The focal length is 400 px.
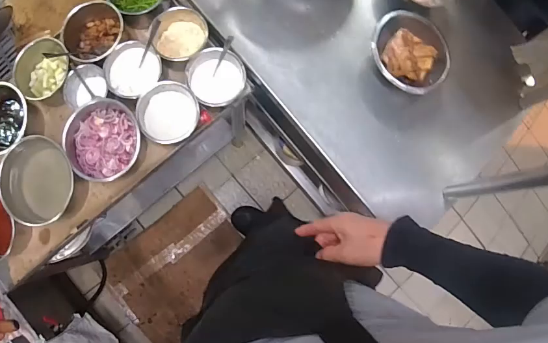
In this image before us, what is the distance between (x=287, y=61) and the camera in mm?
769

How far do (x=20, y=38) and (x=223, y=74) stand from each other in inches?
54.26

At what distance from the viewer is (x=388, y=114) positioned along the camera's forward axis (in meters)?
0.776

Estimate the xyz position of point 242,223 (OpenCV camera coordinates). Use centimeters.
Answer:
(-11.5, 19.4, 146.6)

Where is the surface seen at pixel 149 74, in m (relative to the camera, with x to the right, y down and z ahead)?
(-0.253, -0.191, 0.763)

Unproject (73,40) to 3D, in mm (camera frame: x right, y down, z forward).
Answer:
(-471, -295, 813)

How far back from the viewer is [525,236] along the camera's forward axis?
5.396 feet

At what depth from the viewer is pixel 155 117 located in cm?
77.5

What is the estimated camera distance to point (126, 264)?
1.449m

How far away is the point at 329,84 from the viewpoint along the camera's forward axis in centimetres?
76.6

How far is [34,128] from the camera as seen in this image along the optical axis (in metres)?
0.807

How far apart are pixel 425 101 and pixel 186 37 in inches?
20.80

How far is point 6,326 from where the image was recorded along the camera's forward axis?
0.682m

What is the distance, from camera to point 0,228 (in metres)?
0.790

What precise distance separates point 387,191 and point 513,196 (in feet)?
4.393
